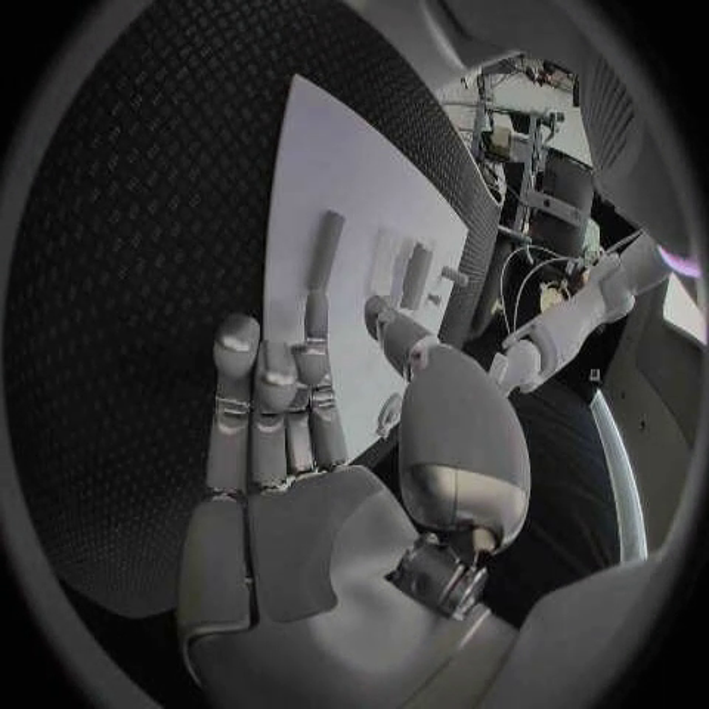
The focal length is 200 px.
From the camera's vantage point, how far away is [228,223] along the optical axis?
0.099 metres

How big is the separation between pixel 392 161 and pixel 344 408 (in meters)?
0.237

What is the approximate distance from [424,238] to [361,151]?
0.139 meters

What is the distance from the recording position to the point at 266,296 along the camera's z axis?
0.432 feet

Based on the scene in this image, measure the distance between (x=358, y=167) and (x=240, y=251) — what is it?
10.7cm

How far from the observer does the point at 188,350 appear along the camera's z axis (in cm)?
11.0

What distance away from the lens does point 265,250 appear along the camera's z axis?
12.1 centimetres

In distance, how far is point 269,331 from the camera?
0.144 m

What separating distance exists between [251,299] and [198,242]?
4.9 cm

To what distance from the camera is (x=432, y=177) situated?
0.206 m

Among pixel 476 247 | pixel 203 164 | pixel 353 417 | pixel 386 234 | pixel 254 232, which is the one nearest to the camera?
pixel 203 164

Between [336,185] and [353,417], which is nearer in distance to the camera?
[336,185]

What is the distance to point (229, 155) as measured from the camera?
3.21 inches

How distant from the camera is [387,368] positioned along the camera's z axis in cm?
30.5

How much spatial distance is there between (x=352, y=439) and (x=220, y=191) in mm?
311

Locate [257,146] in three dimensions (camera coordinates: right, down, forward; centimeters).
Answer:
(-5.7, -10.2, 8.9)

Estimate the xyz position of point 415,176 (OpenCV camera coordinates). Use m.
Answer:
(0.074, -0.158, 0.181)

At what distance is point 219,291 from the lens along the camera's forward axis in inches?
4.41

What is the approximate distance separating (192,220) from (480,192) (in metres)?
0.506

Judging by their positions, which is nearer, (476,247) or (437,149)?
(437,149)

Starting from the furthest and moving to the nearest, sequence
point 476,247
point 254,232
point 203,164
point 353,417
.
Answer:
point 476,247 > point 353,417 > point 254,232 > point 203,164

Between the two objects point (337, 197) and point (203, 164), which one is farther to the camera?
point (337, 197)

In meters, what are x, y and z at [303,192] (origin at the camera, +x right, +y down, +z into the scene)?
(-0.032, -0.089, 0.118)
